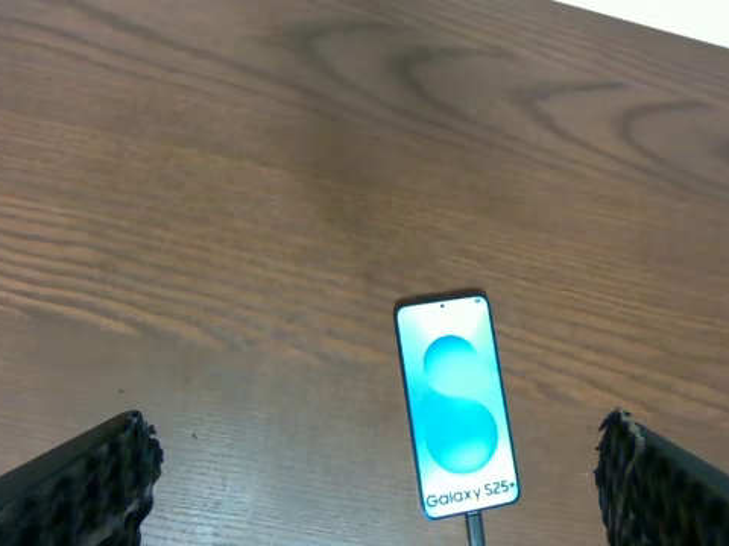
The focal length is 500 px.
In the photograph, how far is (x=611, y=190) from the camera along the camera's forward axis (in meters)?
0.41

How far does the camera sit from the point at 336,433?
0.36 m

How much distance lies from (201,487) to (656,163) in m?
0.45

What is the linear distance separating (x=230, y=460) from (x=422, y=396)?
143 millimetres

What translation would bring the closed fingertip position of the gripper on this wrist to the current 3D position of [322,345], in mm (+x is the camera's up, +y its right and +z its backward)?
(-19, -33, -272)

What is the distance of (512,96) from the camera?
41.7 centimetres

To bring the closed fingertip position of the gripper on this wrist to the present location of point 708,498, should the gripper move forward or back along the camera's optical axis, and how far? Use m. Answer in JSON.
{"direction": "back", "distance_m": 0.026}

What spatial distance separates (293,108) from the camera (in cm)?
39.3

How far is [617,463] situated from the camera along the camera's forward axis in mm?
96

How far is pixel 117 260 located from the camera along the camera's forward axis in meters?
0.36

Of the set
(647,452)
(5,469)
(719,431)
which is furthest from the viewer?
(719,431)

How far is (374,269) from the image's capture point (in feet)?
1.25

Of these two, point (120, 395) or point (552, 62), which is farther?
point (552, 62)

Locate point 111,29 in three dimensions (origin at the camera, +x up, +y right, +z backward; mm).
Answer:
(188, -195, -386)

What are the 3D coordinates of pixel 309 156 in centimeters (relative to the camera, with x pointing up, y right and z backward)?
(9.1, -4.3, -38.8)

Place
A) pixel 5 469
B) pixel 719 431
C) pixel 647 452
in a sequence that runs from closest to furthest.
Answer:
pixel 647 452, pixel 5 469, pixel 719 431

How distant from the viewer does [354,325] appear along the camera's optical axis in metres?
0.37

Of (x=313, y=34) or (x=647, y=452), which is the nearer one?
(x=647, y=452)

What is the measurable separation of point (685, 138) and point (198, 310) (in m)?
0.44

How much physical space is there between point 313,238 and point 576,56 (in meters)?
0.29

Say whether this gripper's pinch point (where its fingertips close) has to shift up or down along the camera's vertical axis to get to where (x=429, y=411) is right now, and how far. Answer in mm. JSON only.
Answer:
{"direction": "down", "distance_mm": 68}

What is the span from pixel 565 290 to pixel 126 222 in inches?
13.46

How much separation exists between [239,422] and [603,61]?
1.418ft

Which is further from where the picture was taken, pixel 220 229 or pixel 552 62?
pixel 552 62

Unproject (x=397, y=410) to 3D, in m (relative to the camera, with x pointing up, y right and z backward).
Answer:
(-0.102, 0.024, -0.366)

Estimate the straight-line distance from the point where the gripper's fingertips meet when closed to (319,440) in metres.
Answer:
0.28

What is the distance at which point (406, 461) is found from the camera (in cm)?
36.1
